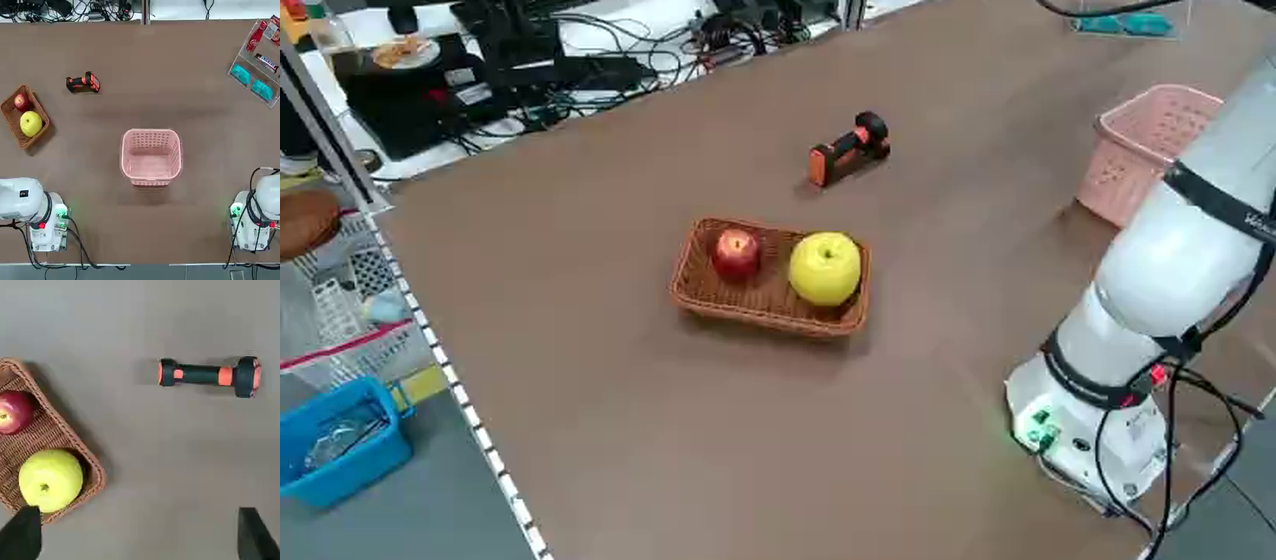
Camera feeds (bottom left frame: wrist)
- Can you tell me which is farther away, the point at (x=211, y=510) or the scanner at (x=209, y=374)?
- The point at (x=211, y=510) is more distant.
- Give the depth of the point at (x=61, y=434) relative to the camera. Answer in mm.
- Close to 670 mm.
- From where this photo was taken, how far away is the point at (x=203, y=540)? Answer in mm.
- Its depth is about 710 mm.
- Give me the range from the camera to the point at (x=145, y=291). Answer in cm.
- Somewhere near 61.0 cm.
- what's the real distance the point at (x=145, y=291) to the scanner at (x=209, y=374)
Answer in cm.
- About 19.7 cm.
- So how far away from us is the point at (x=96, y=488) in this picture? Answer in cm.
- About 63.5 cm.
